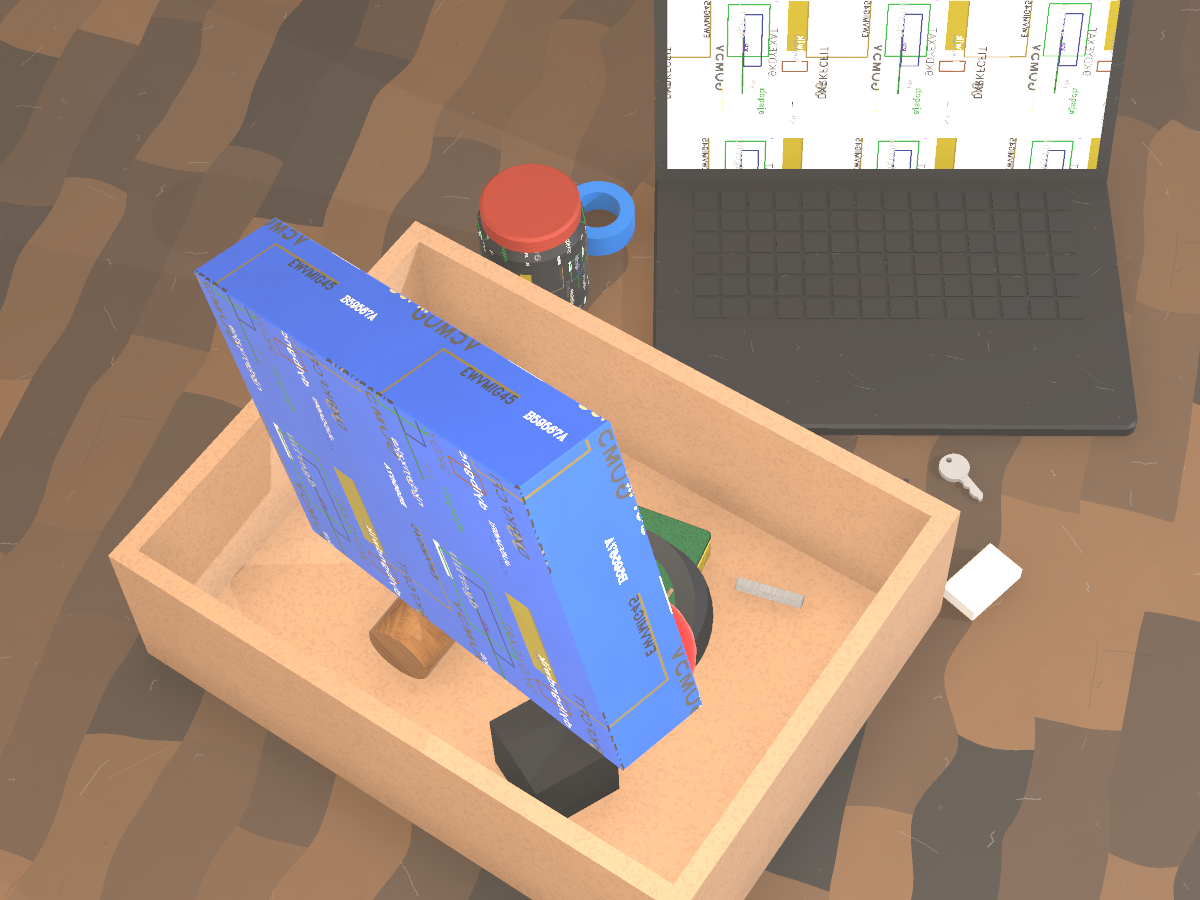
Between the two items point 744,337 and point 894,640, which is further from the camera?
point 744,337

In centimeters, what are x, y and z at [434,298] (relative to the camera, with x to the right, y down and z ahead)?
(-10.9, -10.0, 149.1)

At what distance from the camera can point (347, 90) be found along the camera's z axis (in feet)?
5.51

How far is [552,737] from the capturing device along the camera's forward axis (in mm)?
1320

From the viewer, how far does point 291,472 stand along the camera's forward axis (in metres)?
1.34

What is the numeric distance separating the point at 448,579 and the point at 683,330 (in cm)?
38.1

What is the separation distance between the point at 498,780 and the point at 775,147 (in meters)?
0.56

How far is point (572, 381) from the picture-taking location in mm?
1462

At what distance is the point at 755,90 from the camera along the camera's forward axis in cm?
156.0

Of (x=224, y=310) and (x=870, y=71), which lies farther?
(x=870, y=71)

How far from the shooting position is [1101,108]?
156.1 centimetres

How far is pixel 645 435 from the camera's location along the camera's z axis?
145.7cm

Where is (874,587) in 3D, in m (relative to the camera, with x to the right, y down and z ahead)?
(0.173, 0.087, 1.426)

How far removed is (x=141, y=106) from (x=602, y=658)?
74.0cm

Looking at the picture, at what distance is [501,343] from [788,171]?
265mm

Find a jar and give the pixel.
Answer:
[536,229]

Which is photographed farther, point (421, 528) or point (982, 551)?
point (982, 551)

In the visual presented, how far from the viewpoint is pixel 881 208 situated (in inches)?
62.58

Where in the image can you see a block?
[550,760]
